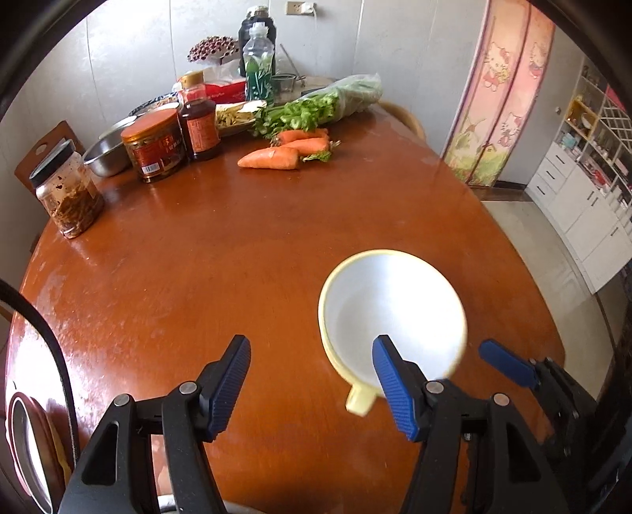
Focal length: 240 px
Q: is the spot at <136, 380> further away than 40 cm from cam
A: No
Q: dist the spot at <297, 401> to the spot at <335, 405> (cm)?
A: I get 3.0 cm.
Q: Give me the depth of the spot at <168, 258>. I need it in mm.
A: It's roughly 233 mm from the lens.
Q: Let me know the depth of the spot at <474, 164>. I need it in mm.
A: Close to 1491 mm.
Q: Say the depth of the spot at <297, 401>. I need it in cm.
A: 16.9 cm.
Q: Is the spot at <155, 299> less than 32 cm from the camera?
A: Yes
